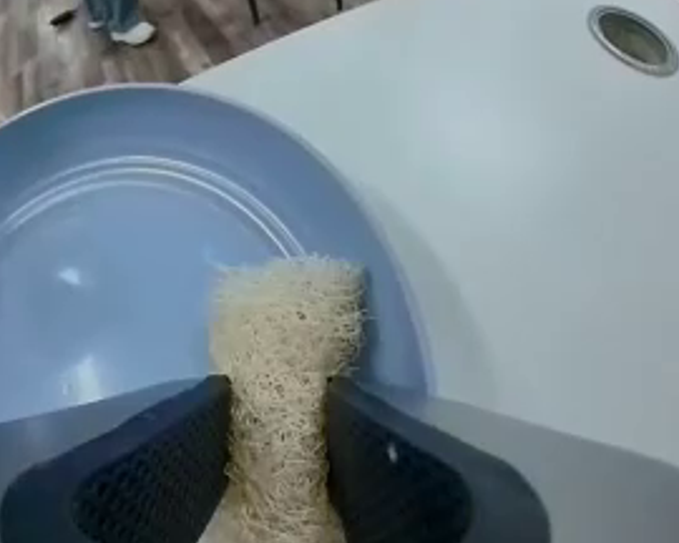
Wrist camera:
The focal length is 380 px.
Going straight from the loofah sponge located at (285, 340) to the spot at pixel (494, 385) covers 3.0in.
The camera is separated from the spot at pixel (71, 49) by 50.6in.
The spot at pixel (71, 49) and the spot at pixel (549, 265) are 78.9in apart.
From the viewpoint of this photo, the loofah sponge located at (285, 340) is 4.3in away.
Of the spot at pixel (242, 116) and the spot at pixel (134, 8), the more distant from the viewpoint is the spot at pixel (134, 8).
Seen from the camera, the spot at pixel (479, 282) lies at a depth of 5.7in.
